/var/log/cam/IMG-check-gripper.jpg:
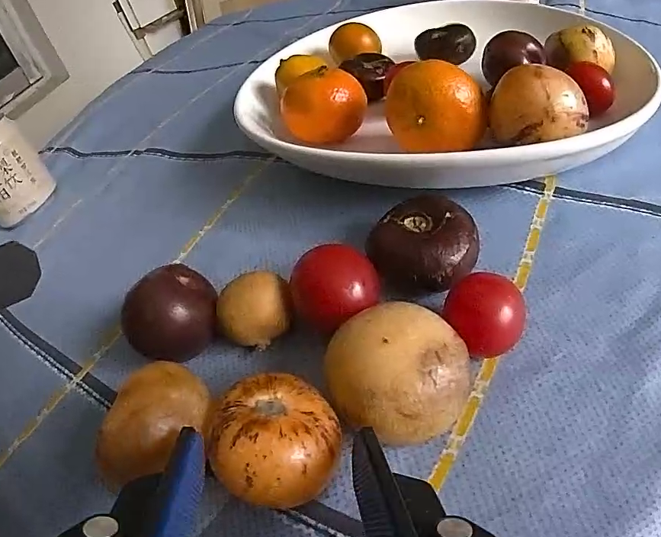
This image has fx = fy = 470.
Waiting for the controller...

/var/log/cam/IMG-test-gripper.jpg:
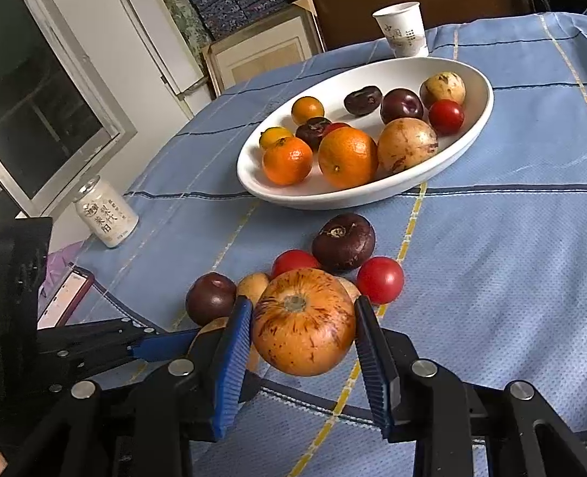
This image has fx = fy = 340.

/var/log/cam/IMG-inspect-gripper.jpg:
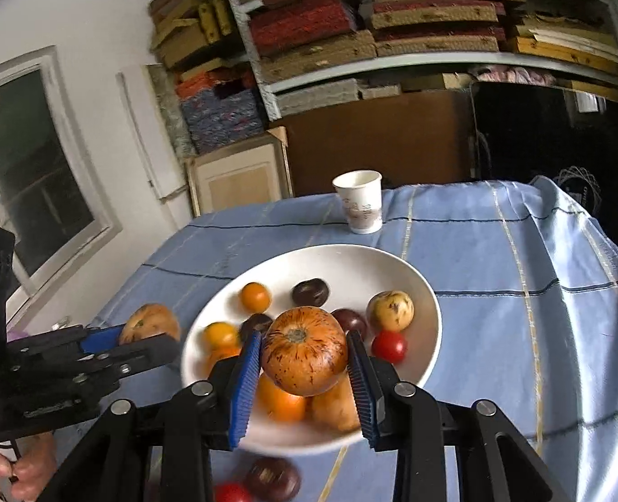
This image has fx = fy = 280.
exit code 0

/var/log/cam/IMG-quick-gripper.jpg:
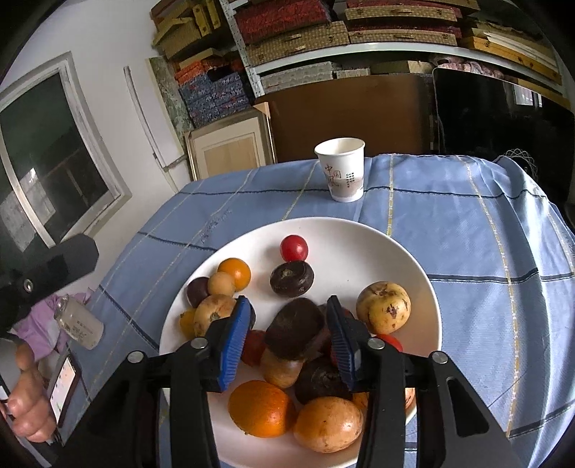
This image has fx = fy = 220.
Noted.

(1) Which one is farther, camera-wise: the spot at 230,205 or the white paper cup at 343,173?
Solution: the spot at 230,205
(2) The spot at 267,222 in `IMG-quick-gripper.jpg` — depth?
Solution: 34 centimeters
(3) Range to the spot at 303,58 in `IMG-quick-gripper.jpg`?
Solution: 80 centimeters
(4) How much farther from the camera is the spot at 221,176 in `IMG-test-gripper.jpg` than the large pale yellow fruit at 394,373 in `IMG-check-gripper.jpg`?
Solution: 29 centimeters
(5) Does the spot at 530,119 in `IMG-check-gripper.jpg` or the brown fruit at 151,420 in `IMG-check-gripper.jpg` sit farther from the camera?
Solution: the spot at 530,119 in `IMG-check-gripper.jpg`
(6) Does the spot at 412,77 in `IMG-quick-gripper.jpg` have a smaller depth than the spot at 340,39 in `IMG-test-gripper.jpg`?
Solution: yes
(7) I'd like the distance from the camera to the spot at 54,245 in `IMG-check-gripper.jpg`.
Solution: 29 centimeters
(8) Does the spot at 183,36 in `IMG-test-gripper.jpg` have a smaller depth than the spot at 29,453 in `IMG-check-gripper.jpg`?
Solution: no
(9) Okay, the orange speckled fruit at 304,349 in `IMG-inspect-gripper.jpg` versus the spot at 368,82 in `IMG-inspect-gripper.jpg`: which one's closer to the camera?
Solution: the orange speckled fruit at 304,349 in `IMG-inspect-gripper.jpg`
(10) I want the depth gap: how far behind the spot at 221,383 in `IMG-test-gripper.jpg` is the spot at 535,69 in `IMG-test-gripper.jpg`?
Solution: 20 centimeters
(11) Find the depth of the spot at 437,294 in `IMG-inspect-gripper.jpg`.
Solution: 28 centimeters
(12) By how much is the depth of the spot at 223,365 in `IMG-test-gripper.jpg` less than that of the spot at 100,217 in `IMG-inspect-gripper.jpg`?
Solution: 106 centimeters
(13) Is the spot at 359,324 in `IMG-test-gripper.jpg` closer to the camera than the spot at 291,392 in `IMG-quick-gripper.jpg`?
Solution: yes
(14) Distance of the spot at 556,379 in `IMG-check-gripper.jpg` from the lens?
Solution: 14 centimeters
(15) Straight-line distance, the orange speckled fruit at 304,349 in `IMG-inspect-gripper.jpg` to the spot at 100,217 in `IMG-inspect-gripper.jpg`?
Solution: 152 centimeters
